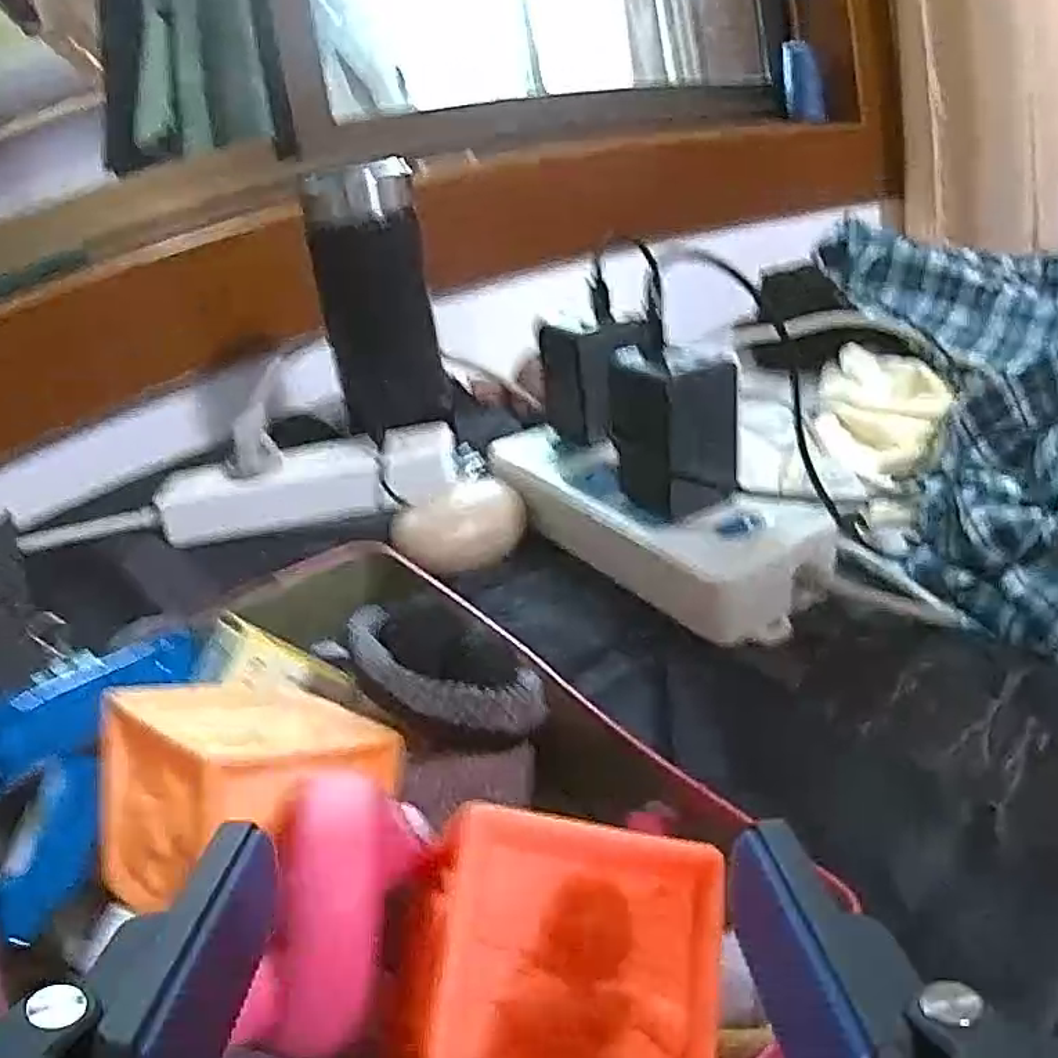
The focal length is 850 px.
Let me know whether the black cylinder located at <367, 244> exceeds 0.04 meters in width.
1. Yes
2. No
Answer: 1. Yes
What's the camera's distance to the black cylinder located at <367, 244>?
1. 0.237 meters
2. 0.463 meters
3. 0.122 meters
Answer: 2. 0.463 meters
